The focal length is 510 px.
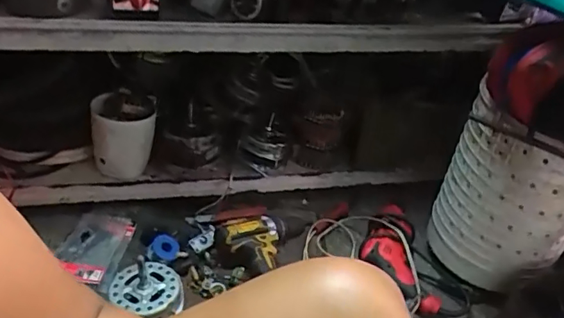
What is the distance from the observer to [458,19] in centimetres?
107.9

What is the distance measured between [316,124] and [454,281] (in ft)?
1.398

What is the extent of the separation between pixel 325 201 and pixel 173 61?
1.563 feet

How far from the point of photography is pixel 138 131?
1.021m

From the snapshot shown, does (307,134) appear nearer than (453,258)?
No

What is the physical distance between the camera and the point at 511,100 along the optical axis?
745 mm

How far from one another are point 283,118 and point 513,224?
49.7 cm

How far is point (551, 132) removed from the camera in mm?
790

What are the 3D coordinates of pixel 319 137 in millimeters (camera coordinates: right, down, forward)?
(82, -47, 1122)

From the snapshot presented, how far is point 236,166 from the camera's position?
114.5 centimetres

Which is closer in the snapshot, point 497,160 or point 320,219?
point 497,160

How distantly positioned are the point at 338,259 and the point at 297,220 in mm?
717

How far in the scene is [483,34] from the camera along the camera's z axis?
3.463 ft

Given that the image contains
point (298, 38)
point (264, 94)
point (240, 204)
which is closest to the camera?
point (298, 38)

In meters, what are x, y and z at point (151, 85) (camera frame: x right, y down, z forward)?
(-0.298, -0.168, 1.169)

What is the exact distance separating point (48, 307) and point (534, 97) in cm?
67.7

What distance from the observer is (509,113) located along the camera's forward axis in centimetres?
78.0

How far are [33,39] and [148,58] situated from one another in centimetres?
31.9

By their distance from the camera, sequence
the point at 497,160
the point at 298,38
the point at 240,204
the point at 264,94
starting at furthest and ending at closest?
the point at 240,204 → the point at 264,94 → the point at 298,38 → the point at 497,160

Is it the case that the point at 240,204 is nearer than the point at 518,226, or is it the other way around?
the point at 518,226

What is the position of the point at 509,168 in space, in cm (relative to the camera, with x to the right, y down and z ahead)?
(37.6, 1.6, 84.4)

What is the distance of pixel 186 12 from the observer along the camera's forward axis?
0.982 metres

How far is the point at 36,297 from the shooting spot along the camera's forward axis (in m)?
0.273
